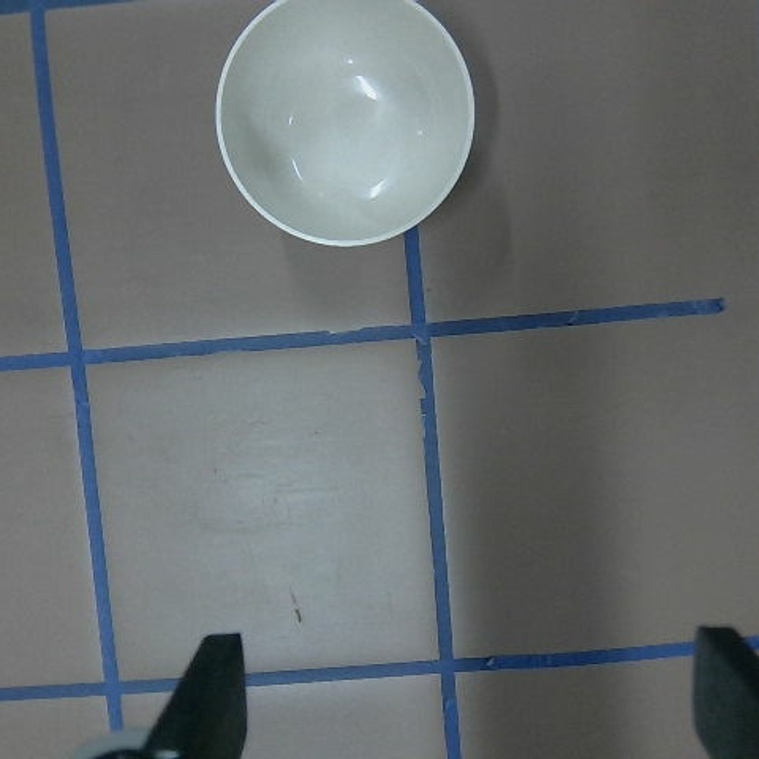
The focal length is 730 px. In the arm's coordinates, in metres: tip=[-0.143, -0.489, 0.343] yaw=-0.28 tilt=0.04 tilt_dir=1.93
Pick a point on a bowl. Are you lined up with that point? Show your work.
Bowl: at (345, 95)
Going straight down, the gripper lands at: (437, 426)
Offset right in the image: about -0.060 m
Offset up in the image: about 0.224 m
Image right, in the arm's axes = (cos(yaw), sin(yaw)) = (cos(-0.28), sin(-0.28)) = (0.961, -0.276)
Image up, in the arm's axes = (-sin(yaw), cos(yaw)) = (0.276, 0.961)
Move = offset right * image right + offset up * image up = -0.060 * (0.961, -0.276) + 0.224 * (0.276, 0.961) = (0.004, 0.232) m
Target = tip + move = (-0.143, -0.489) + (0.004, 0.232) = (-0.139, -0.257) m
Length of the move = sqrt(0.004^2 + 0.232^2) = 0.232 m
Lined up (within 0.02 m)? 0.232 >= 0.02, so no
